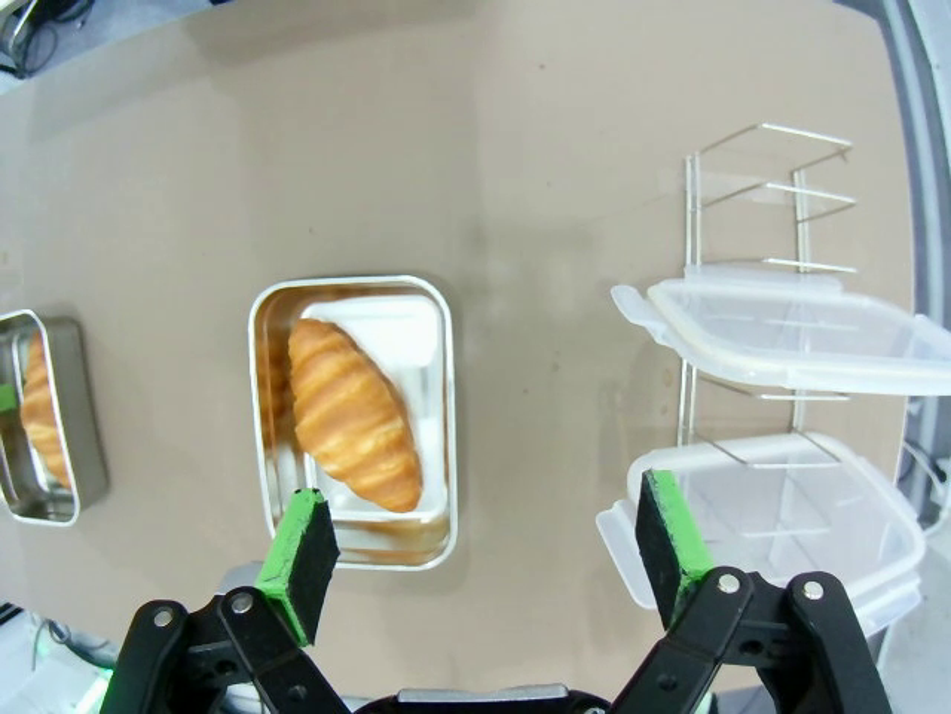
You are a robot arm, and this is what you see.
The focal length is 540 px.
Operator: To push the golden croissant roll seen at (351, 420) toward the lid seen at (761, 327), should I put my hand on the right or left side of the golden croissant roll, as seen from the camera?
Robot: Left.
Operator: In a horizontally flipped copy of this photo, which side of the golden croissant roll would the lid be on: left or right?
Robot: Left.
